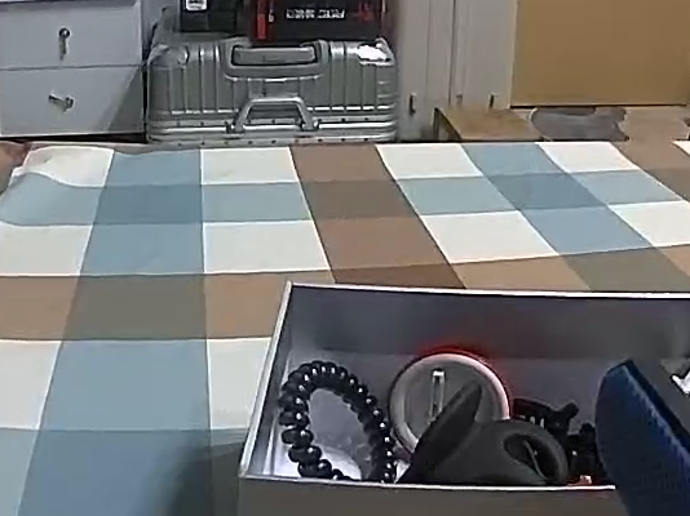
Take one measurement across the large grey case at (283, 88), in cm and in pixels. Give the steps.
True size: about 47.7 cm
Opposite edges: (146, 84), (397, 93)
Size in pixels = sqrt((397 - 146)^2 + (93 - 84)^2) = 251 px
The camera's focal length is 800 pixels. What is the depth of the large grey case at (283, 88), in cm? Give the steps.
Distance = focal length * true size / size in pixels = 800 * 47.7 / 251 = 152.0 cm
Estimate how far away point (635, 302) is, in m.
0.238
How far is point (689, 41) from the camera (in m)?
2.293
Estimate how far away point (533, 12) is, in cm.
223.6
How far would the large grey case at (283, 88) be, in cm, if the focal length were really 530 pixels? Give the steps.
Distance = focal length * true size / size in pixels = 530 * 47.7 / 251 = 100.7 cm
